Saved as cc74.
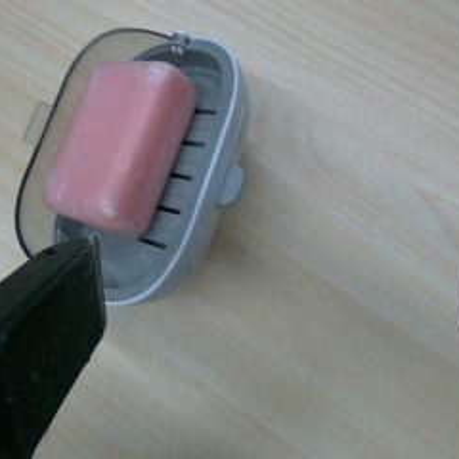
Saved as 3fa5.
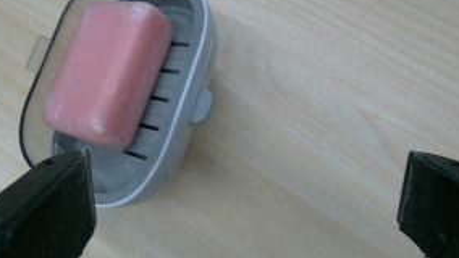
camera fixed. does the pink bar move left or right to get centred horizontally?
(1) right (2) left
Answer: 1
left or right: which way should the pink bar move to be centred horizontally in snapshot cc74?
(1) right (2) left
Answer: 1
